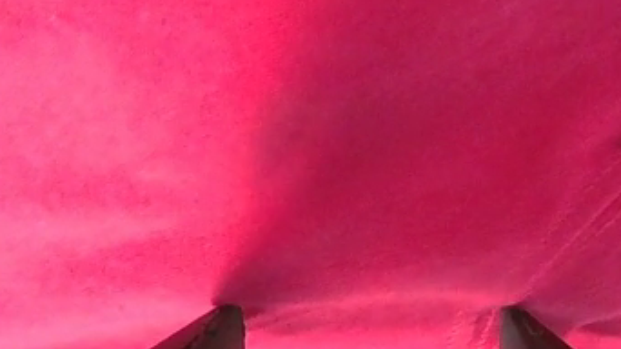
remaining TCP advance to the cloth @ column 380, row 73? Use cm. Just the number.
1

